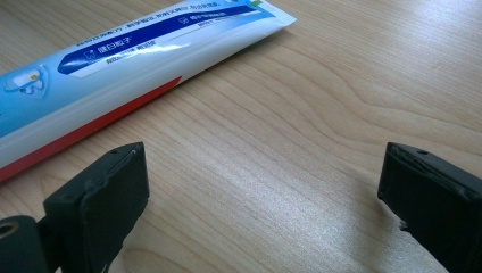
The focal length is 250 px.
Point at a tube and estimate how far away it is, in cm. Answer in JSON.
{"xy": [114, 63], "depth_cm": 10.9}
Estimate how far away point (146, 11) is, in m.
0.175
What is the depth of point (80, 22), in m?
0.174
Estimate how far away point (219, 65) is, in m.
0.144
